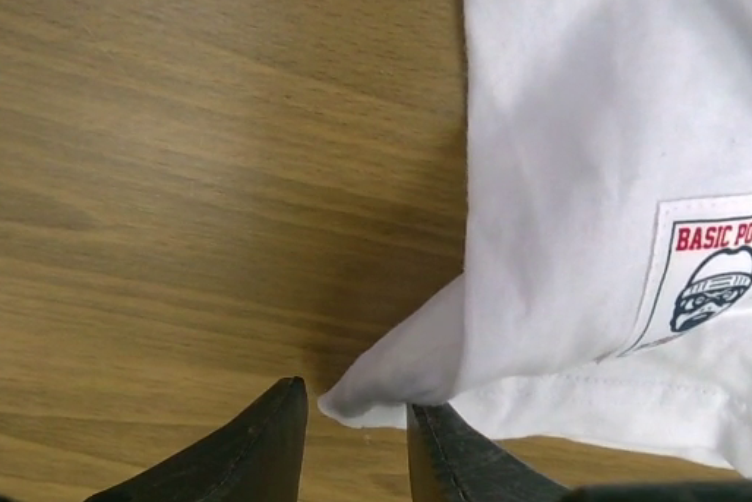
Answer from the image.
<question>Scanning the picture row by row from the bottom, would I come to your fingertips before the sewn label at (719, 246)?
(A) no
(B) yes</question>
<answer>B</answer>
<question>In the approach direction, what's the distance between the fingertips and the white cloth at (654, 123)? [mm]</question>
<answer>14 millimetres</answer>
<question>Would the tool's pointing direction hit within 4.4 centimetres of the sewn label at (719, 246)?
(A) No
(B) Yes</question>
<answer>A</answer>
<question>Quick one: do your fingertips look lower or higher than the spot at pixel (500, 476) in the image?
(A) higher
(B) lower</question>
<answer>A</answer>
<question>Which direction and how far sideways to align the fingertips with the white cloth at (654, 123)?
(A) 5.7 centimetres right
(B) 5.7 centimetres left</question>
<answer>A</answer>
